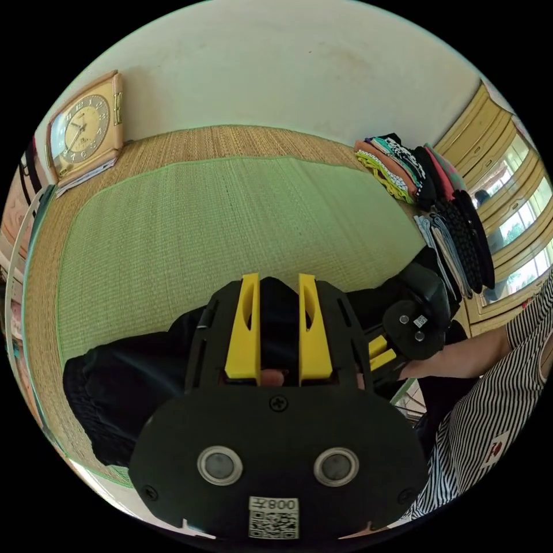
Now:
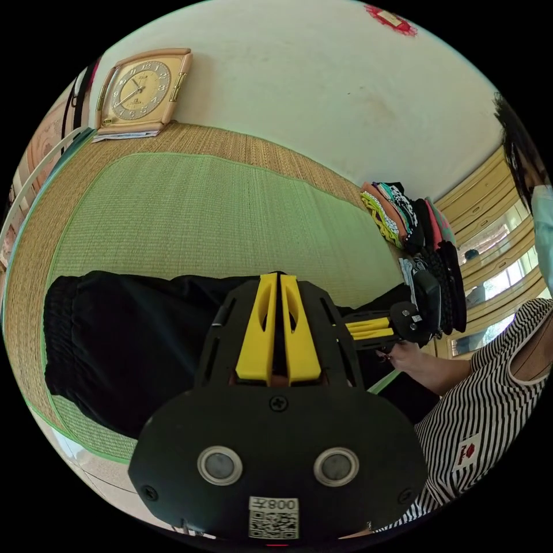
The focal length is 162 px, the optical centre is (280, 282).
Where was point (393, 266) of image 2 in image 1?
[410, 227]
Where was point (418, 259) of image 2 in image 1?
[434, 214]
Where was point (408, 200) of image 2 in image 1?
[408, 151]
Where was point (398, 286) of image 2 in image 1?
[421, 252]
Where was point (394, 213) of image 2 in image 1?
[398, 168]
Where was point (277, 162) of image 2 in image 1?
[252, 144]
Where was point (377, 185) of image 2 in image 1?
[370, 140]
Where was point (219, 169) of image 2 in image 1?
[186, 175]
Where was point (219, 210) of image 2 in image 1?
[198, 225]
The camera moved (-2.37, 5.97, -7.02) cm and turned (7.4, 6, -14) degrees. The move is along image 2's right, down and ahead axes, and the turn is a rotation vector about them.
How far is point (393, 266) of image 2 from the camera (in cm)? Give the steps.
Match in image 1: (410, 227)
Lens distortion: too large to triangulate
Depth ~ 76.1 cm
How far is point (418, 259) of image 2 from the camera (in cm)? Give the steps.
Match in image 1: (434, 214)
Lens distortion: too large to triangulate
Depth ~ 72.5 cm
